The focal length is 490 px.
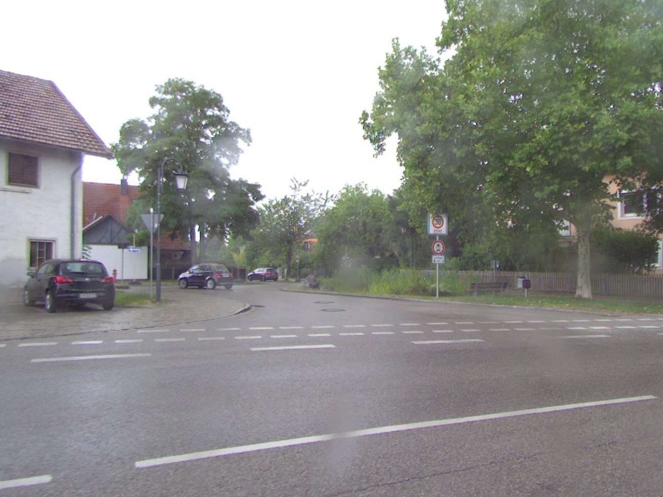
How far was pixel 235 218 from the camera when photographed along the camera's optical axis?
123 feet

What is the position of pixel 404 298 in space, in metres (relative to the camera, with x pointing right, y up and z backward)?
(2.81, -1.82, -18.57)

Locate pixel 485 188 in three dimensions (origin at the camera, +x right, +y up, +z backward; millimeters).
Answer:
(5019, 1874, -15876)

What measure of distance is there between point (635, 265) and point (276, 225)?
27.7 meters

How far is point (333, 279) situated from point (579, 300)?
1529 centimetres

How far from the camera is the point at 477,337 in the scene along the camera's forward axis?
9047 millimetres

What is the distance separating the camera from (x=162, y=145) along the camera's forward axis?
3315 cm

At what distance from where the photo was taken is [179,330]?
9440 mm

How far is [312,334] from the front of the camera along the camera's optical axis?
29.8ft

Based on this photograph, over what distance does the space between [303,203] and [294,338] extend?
121 feet

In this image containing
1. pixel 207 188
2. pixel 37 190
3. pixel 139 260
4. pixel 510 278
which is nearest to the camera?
pixel 37 190

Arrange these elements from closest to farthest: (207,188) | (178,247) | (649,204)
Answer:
(649,204)
(207,188)
(178,247)

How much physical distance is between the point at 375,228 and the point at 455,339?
4803 centimetres

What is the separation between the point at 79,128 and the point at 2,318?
10.5m

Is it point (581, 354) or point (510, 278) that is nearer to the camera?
point (581, 354)

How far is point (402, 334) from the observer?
9.34 metres

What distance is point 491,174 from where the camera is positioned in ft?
51.8

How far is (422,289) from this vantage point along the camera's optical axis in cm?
2214

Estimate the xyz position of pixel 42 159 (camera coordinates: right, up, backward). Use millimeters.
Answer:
(-10130, 2975, -17595)

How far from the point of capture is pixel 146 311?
41.5ft

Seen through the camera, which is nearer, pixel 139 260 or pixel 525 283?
pixel 525 283

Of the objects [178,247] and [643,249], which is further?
[178,247]

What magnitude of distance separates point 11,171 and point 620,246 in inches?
981
